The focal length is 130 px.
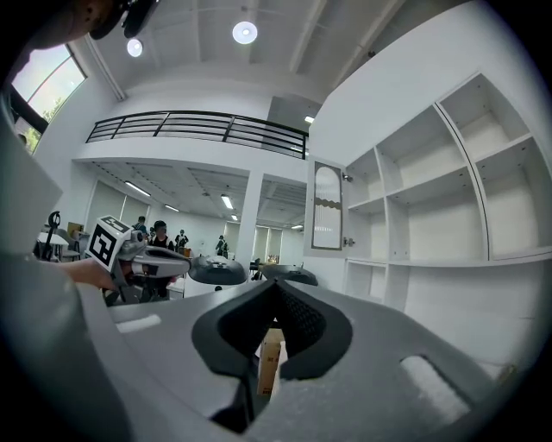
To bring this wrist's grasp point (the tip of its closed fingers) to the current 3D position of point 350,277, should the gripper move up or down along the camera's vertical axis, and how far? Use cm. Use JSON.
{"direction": "down", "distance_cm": 31.0}

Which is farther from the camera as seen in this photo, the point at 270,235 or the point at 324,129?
the point at 270,235

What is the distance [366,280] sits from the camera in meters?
0.721

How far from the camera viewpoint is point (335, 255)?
0.711 m

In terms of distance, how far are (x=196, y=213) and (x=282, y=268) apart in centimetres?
545.2

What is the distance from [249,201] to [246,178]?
0.984m

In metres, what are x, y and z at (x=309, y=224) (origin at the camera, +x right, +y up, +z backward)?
(0.181, -0.034, -0.715)

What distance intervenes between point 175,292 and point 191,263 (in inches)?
77.69

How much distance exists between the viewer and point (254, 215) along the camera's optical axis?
5.842 feet

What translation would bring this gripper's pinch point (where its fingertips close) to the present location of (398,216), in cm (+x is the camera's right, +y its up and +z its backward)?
(63.2, 6.2, -41.8)

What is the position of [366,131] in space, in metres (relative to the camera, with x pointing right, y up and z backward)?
(0.790, 0.764, -0.897)

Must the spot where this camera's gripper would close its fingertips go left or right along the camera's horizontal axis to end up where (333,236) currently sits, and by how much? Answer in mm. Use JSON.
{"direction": "right", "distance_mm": 341}

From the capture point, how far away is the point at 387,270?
450mm

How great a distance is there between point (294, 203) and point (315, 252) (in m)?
2.847

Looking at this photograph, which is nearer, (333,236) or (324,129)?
(333,236)

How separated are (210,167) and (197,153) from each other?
30.3 centimetres

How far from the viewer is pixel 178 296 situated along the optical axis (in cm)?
141.5

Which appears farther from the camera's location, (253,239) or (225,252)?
(225,252)

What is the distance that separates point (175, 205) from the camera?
4.770 meters

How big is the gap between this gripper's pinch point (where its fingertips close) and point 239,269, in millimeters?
1068

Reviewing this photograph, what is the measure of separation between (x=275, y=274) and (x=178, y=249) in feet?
18.788

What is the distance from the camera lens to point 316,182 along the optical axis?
2.539 ft

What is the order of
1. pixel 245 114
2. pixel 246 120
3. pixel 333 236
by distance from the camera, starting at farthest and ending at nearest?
pixel 245 114 > pixel 246 120 > pixel 333 236

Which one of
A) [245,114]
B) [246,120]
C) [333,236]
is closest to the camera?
[333,236]

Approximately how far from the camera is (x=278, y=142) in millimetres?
2334

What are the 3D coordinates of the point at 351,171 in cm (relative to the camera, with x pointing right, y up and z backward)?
(54.9, 34.3, -85.4)

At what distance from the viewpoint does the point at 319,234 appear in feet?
2.351
